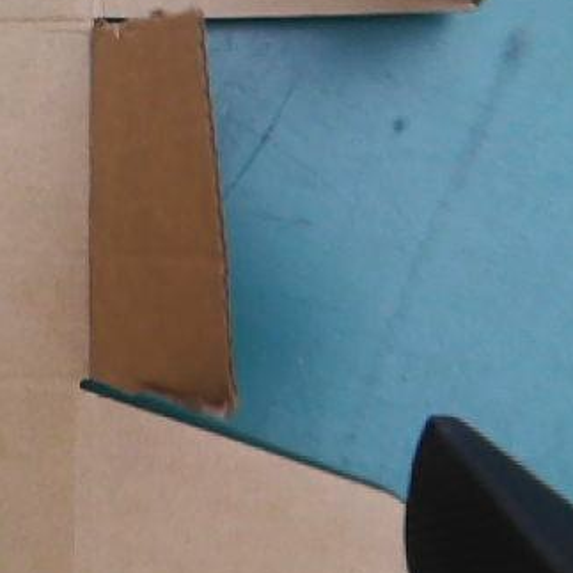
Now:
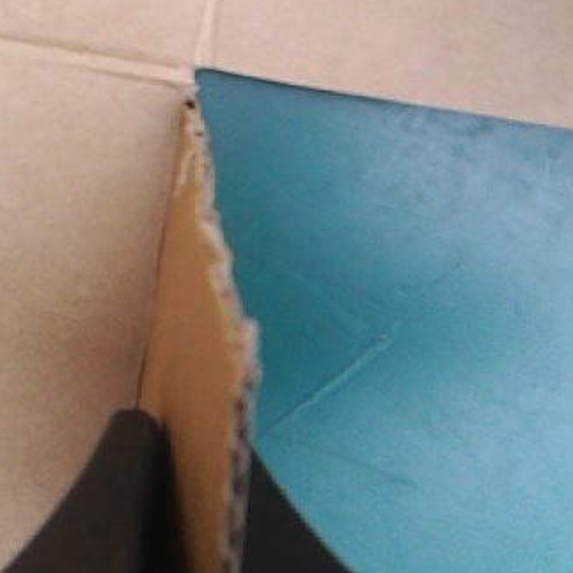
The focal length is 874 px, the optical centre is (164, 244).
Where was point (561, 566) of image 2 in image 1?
[411, 251]
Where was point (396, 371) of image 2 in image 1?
[278, 153]
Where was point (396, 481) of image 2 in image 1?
[298, 224]
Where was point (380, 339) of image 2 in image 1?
[263, 136]
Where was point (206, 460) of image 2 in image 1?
on the gripper
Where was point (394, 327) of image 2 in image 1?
[269, 126]
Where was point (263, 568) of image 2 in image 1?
on the gripper
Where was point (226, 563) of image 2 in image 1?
on the gripper
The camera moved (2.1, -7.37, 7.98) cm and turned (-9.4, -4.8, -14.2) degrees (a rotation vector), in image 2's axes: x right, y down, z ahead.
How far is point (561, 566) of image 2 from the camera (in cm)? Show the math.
Match in image 1: (411, 251)
Lens distortion: small
Corrected for the turn = (411, 251) rotated by (9.4, 4.8, 14.2) degrees = (502, 178)
Shift in y = 178 − 566 = -388 px
Pixels from centre = 178 − 244 = -66 px
Depth = (focal length × move down − pixels from centre × move ahead) ÷ shift = (874 × (-7.37) − (-66) × 7.98) ÷ (-388) = (-6441.38 − (-526.68)) ÷ (-388) = -5914.7 ÷ (-388) = 15.2 cm
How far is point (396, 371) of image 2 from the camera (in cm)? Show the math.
Match in image 1: (278, 153)
Lens distortion: small
Corrected for the turn = (278, 153) rotated by (9.4, 4.8, 14.2) degrees = (395, 45)
Shift in y = 45 − 371 = -326 px
Pixels from centre = 45 − 244 = -199 px
Depth = (focal length × move down − pixels from centre × move ahead) ÷ shift = (874 × (-7.37) − (-199) × 7.98) ÷ (-326) = (-6441.38 − (-1588.02)) ÷ (-326) = -4853.36 ÷ (-326) = 14.9 cm
